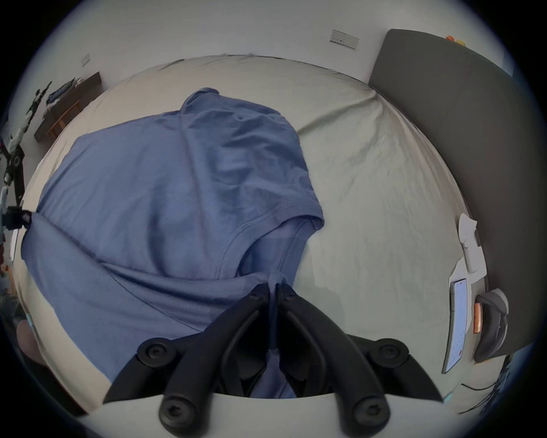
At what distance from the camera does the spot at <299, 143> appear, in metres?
Estimated at 0.205 metres.
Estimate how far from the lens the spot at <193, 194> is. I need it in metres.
About 0.152 metres.
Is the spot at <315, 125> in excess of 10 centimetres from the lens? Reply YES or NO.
YES
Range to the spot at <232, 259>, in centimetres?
The depth is 12.5 centimetres.
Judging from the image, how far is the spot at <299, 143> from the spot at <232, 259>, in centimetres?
They're about 17.2 centimetres apart.
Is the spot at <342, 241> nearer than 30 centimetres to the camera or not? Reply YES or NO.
YES
